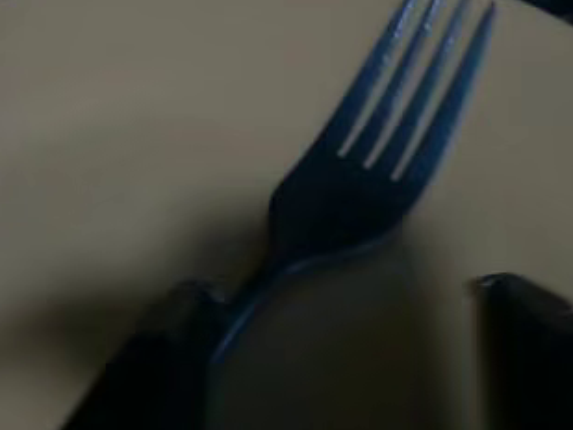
Operator: Is the point at [540, 323] or is the fork at [388, 130] the farther one from the camera?
[A] the fork at [388, 130] [B] the point at [540, 323]
Robot: A
Operator: Need depth of the point at [555, 71] from the camera.
[A] 12.7 centimetres [B] 26.4 centimetres [C] 18.3 centimetres
Robot: A
Operator: How much distance separates the camera from the point at [525, 284]?
[A] 10.3 centimetres [B] 15.5 centimetres
Robot: A
Operator: Is the distance from the camera to the point at [418, 393] greater than the distance to the point at [76, 125]?
[A] No [B] Yes
Robot: A
Operator: depth of the point at [93, 390]
[A] 13.7 centimetres [B] 8.8 centimetres
Robot: B
Operator: The point at [525, 284] and the fork at [388, 130]: distance?
[A] 2.2 centimetres [B] 4.1 centimetres [C] 7.6 centimetres
Robot: B
Operator: If I'm looking through this camera, how far away is the point at [395, 19]?
[A] 22.0 centimetres [B] 9.0 centimetres [C] 14.1 centimetres
Robot: C
Operator: What's the as-the-crow-flies distance from the point at [540, 323] to the point at [76, 125]?
[A] 9.9 centimetres [B] 20.3 centimetres
Robot: A
